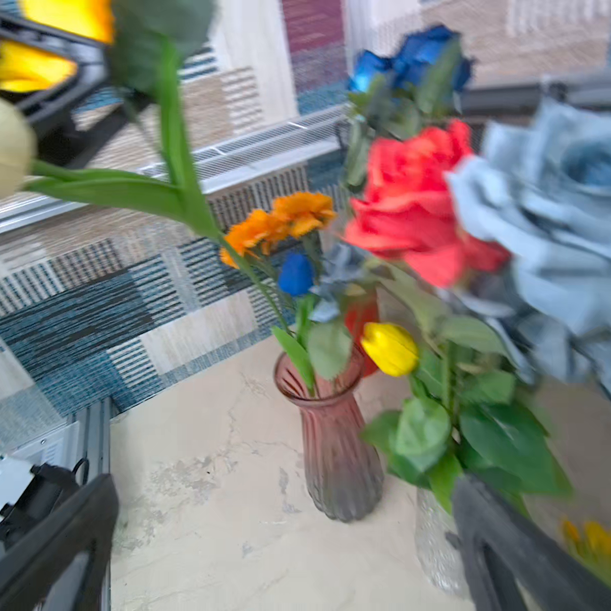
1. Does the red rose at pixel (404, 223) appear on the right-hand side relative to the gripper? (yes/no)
yes
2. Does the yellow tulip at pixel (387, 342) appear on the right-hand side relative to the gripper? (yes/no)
yes
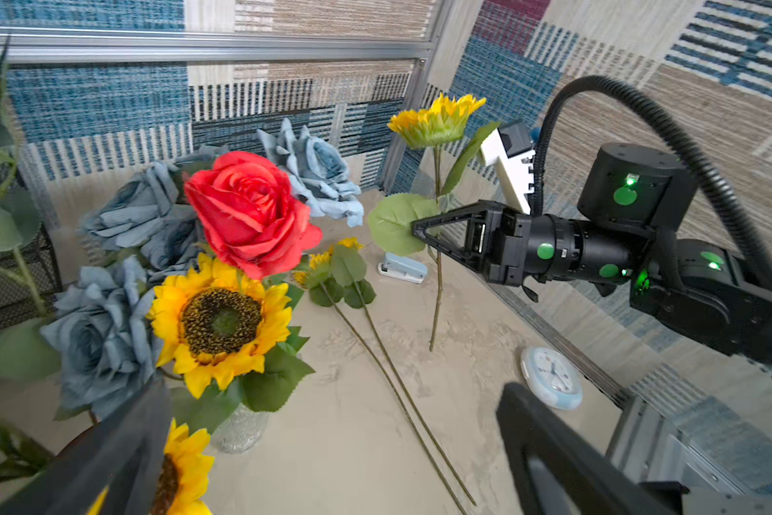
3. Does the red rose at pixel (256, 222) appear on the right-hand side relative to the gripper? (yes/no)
no
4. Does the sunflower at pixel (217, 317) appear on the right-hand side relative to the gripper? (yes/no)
no
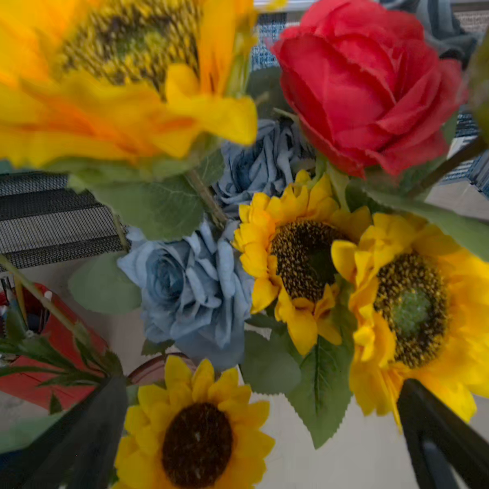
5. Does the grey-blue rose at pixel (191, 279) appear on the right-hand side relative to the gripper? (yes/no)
no
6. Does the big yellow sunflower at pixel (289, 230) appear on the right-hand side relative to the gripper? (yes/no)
yes
